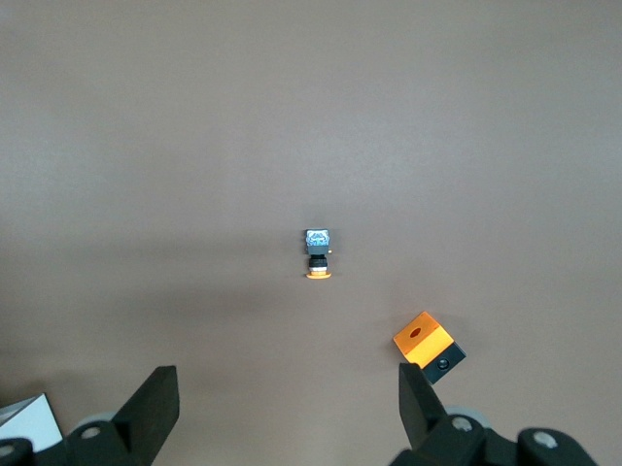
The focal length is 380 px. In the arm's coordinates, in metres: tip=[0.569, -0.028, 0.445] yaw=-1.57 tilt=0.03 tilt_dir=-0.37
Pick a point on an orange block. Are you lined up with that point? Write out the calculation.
Orange block: at (422, 340)
Going straight down, the gripper lands at: (301, 247)
Gap right in the image ≈ 0.180 m
Gap up in the image ≈ -0.135 m
Image right, in the arm's axes = (cos(yaw), sin(yaw)) = (cos(-1.57), sin(-1.57)) = (0.001, -1.000)
Image up, in the arm's axes = (-sin(yaw), cos(yaw)) = (1.000, 0.001)
Move = gap right × image right + gap up × image up = 0.180 × (0.001, -1.000) + (-0.135) × (1.000, 0.001) = (-0.135, -0.180) m
Goal = tip + move = (0.569, -0.028) + (-0.135, -0.180) = (0.434, -0.208) m
Distance to move = √((-0.135)² + (-0.180)²) = 0.225 m
Lined up (within 0.02 m)? 0.225 ≥ 0.02, so no
